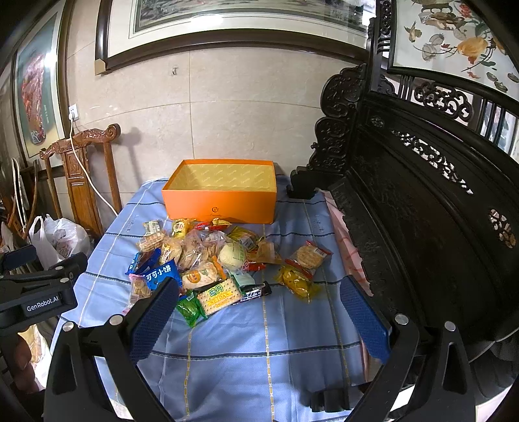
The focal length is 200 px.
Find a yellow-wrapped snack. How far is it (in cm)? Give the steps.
Pixel: (301, 286)
Opposite edges: (291, 291), (303, 274)
Size in the image = √((303 − 291)² + (291 − 274)²) = 21 px
True size ≈ 4.7 cm
Depth = focal length × true size ÷ size in the image = 200 × 4.7 ÷ 21 = 44.8 cm
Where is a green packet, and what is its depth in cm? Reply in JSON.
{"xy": [188, 306], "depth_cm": 36.3}
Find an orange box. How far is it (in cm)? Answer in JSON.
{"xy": [236, 191], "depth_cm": 53.6}
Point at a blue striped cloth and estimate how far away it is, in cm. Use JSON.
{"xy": [253, 362], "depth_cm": 31.2}
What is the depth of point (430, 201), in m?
0.280
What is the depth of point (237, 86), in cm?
56.3
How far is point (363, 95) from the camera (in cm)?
47.3
